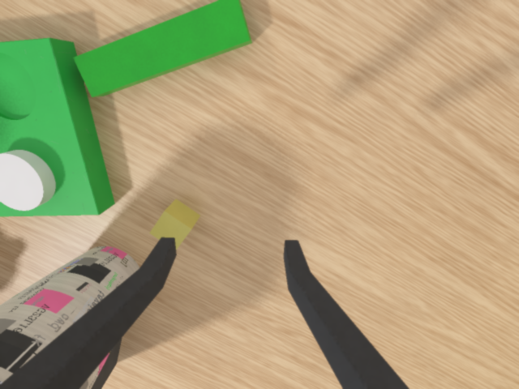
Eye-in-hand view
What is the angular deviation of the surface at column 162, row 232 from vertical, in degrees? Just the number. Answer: 90
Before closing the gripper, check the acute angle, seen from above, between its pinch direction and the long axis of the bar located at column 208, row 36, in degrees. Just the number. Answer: 19
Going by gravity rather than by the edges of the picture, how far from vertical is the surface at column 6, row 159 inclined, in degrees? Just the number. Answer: 90
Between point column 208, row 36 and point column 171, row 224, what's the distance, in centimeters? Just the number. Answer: 12.4
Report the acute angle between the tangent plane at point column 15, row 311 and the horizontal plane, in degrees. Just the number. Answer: 86
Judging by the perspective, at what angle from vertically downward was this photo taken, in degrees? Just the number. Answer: 22
